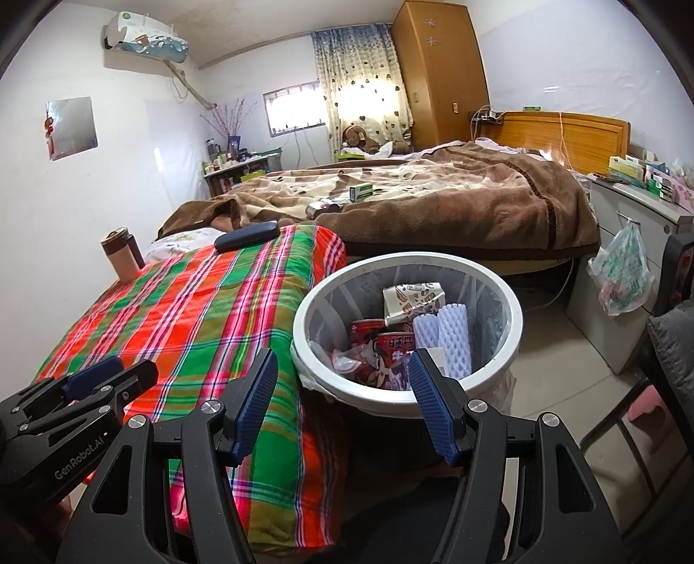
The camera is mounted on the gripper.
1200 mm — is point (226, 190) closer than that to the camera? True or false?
False.
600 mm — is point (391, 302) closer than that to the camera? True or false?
True.
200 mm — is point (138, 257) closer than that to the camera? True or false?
False.
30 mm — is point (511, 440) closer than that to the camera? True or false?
False.
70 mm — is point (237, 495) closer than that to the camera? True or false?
False.
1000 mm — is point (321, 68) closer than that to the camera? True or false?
False.
